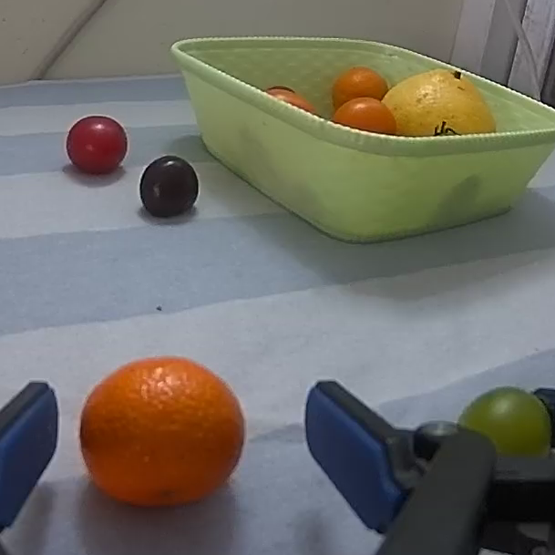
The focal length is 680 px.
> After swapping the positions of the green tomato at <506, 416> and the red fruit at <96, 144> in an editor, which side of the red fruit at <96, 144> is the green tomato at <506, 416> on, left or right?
Left.
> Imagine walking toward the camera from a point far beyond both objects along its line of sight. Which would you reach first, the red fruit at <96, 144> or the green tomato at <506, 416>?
The red fruit.
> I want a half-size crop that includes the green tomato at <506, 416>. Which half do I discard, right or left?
Left.
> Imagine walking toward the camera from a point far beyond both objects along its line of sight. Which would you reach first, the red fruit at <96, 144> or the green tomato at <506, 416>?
The red fruit.
